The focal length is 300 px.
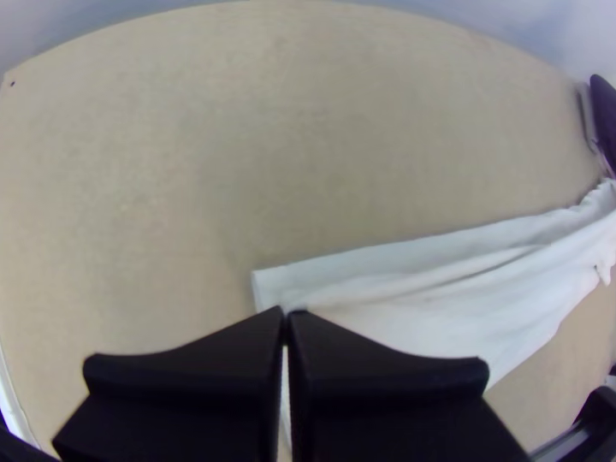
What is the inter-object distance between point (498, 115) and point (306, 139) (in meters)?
0.244

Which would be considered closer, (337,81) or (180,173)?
(180,173)

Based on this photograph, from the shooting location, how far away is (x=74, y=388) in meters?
0.149

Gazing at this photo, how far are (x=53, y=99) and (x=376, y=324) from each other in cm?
33.6

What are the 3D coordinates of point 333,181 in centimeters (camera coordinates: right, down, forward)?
(1.9, -3.6, 21.4)

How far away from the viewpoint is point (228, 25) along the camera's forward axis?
0.214m

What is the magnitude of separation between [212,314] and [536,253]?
1.068ft

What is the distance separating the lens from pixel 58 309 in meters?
0.156

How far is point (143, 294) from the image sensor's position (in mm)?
175

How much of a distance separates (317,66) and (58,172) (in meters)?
0.234

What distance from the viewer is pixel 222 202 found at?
7.67 inches

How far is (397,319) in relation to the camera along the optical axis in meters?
0.208

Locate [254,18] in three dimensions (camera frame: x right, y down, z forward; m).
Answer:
(-0.045, -0.200, 0.221)

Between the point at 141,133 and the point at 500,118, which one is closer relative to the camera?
the point at 141,133

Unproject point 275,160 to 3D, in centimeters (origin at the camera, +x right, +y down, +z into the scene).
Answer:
(-2.3, -5.1, 20.7)

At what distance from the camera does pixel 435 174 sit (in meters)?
0.237

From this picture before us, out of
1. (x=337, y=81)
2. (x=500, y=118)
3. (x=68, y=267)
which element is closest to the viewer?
(x=68, y=267)

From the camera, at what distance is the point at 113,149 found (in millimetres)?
181

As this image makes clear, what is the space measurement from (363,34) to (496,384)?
14.96 inches

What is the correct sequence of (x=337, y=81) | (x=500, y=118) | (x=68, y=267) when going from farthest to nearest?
(x=500, y=118) > (x=337, y=81) > (x=68, y=267)

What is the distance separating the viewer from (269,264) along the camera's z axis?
0.644ft

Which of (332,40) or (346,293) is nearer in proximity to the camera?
(346,293)

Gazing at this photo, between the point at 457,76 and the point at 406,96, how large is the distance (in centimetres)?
9.3
